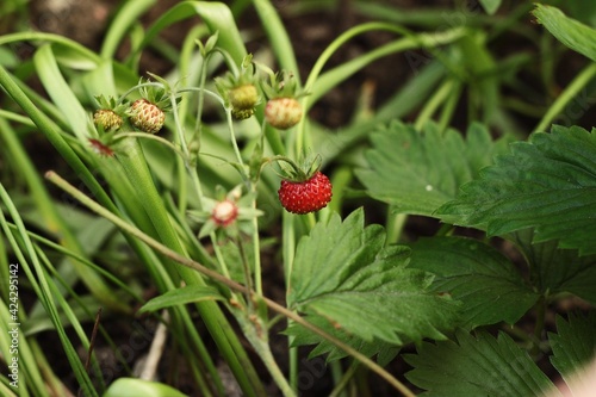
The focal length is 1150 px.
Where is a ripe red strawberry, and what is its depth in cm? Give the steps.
Position in the image: (305, 193)
Edges: (279, 199), (330, 188)
Apparent size = √((330 − 279)² + (199 − 188)²) = 52 px
True size ≈ 1.3 cm
Distance from the camera = focal length × true size ÷ apparent size = 1150 × 1.3 ÷ 52 = 28.8 cm
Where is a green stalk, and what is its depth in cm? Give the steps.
Position in the image: (191, 278)
Edges: (131, 142), (255, 395)
Apparent size = √((255 − 131)² + (395 − 142)²) = 282 px
True size ≈ 7.5 cm
Distance from the camera = focal length × true size ÷ apparent size = 1150 × 7.5 ÷ 282 = 30.6 cm
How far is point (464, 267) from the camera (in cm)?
32.2
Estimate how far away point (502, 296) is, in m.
0.31
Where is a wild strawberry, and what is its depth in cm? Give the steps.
Position in the image: (240, 90)
Edges: (240, 119), (247, 55)
Apparent size = √((247 − 240)² + (119 − 55)²) = 64 px
True size ≈ 1.5 cm
Distance from the camera = focal length × true size ÷ apparent size = 1150 × 1.5 ÷ 64 = 27.0 cm
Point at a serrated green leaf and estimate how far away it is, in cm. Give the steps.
Position in the image: (365, 284)
Edges: (297, 248), (447, 328)
Apparent size = √((447 − 297)² + (328 − 248)²) = 170 px
True size ≈ 4.2 cm
Distance from the camera = focal length × true size ÷ apparent size = 1150 × 4.2 ÷ 170 = 28.4 cm
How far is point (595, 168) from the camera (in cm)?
30.1
